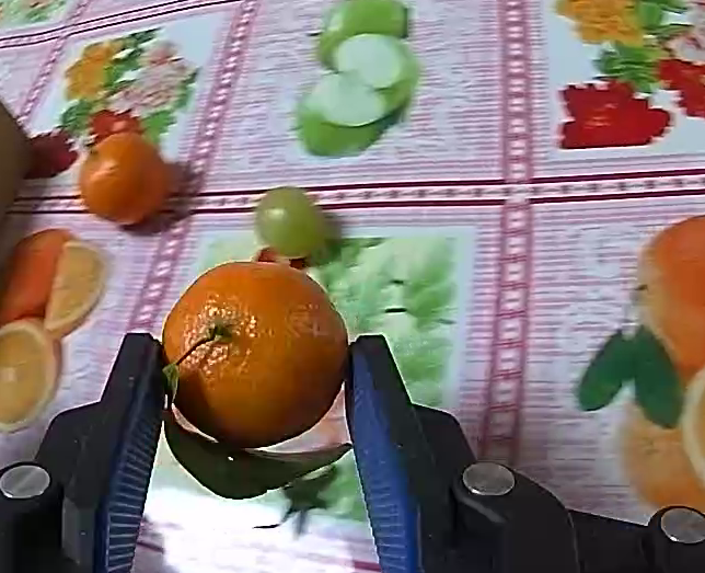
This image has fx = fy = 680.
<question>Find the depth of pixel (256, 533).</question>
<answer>179 mm</answer>
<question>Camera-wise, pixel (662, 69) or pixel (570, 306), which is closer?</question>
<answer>pixel (570, 306)</answer>
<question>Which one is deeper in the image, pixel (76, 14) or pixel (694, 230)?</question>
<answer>pixel (76, 14)</answer>
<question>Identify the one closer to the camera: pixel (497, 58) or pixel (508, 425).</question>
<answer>pixel (508, 425)</answer>
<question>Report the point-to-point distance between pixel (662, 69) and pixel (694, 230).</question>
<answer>67 mm</answer>
